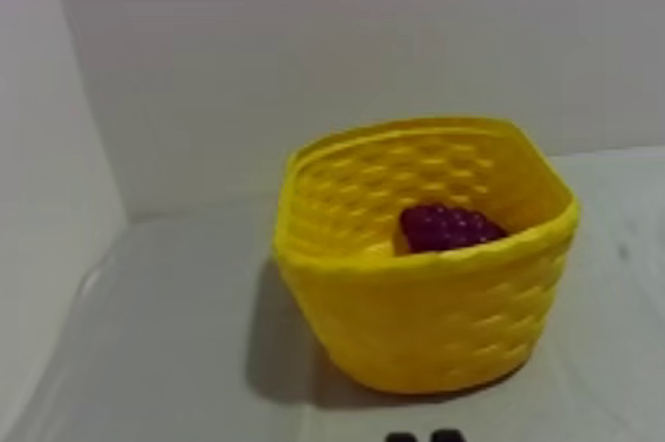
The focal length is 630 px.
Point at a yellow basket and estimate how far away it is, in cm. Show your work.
Location: (425, 319)
Edge pixels: (277, 255), (565, 255)
Size in the image = 565 - 277 = 288 px
True size ≈ 16.6 cm
Distance from the camera = focal length × true size / size in the image = 630 × 16.6 / 288 = 36.3 cm
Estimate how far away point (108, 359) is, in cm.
49.8
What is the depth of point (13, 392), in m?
0.455
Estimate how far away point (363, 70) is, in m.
0.642
